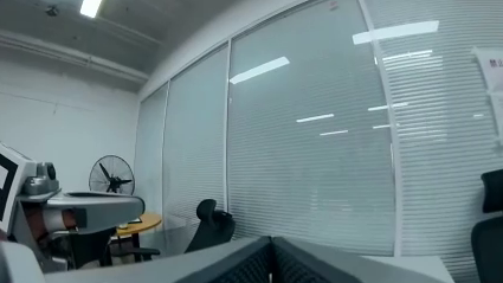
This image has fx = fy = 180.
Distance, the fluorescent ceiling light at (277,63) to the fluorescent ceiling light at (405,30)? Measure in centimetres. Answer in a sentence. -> The vector from the fluorescent ceiling light at (277,63) to the fluorescent ceiling light at (405,30) has a length of 82.2 centimeters.
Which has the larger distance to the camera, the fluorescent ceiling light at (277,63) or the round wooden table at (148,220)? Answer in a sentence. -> Seen from the camera, of the fluorescent ceiling light at (277,63) and the round wooden table at (148,220) the further one is the round wooden table.
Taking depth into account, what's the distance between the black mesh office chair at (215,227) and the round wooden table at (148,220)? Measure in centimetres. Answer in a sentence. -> Between the black mesh office chair at (215,227) and the round wooden table at (148,220), the distance is 95.2 centimeters.
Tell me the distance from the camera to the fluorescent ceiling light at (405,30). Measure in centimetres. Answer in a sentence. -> The camera sees the fluorescent ceiling light at (405,30) at a depth of 75.4 centimeters.
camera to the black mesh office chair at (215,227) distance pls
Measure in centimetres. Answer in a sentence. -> Measured from the camera, the black mesh office chair at (215,227) is 98.5 centimeters away.
